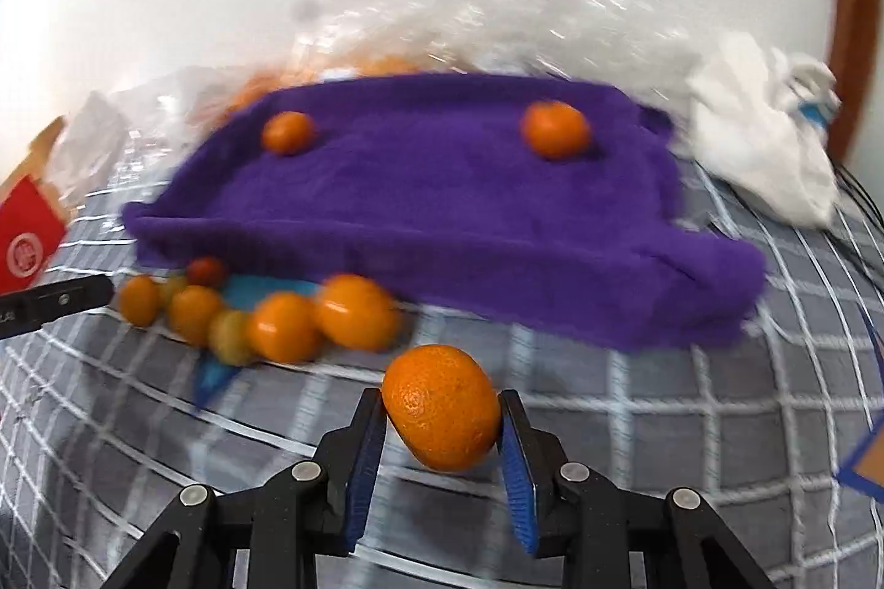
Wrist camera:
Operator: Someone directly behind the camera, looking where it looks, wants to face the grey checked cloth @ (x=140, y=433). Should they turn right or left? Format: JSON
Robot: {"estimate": "left"}
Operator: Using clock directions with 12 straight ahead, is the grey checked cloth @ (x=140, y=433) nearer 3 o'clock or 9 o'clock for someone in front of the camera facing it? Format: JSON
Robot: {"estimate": "3 o'clock"}
